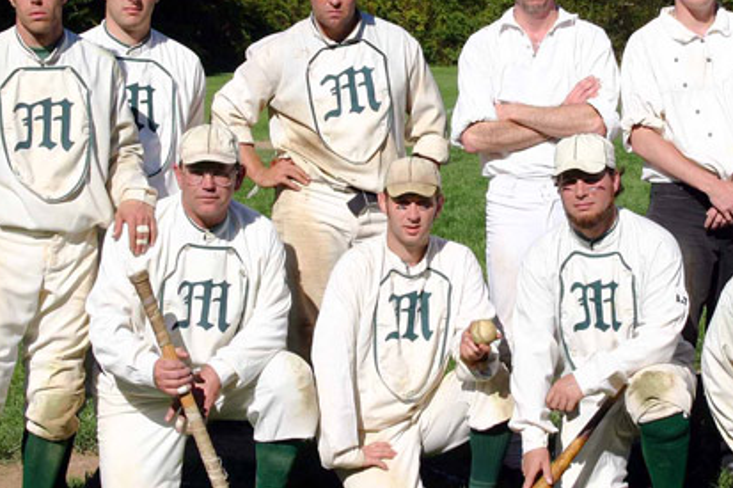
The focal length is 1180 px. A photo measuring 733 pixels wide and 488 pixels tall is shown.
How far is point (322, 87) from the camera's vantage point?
567 cm

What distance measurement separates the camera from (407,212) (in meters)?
5.16

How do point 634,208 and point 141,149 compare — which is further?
point 634,208

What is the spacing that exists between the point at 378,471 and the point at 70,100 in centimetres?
204

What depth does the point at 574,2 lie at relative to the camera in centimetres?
3589

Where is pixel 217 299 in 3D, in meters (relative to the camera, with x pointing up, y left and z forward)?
(-0.24, 0.64, 5.19)

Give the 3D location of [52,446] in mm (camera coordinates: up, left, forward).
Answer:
(-824, 1280, 4984)

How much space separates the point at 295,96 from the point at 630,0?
3188cm

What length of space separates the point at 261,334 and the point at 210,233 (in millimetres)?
498

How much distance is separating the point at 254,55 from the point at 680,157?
6.91ft

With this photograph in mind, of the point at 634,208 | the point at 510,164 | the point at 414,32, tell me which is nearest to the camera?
the point at 510,164

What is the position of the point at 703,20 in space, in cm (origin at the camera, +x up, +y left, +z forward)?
(106, -160, 543)

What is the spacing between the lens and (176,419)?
513 centimetres

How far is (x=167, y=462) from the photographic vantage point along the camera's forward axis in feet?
16.8

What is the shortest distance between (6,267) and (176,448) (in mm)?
1042

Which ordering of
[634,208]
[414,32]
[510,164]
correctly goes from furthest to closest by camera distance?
1. [414,32]
2. [634,208]
3. [510,164]

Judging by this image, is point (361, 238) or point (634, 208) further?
point (634, 208)

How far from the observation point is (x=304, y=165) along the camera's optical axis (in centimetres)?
578

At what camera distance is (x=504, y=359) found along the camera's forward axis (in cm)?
552

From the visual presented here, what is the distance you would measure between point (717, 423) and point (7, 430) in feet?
12.1

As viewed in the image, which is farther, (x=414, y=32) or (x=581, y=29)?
(x=414, y=32)

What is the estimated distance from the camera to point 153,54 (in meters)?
5.69

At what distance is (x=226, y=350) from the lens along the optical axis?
5.08 metres
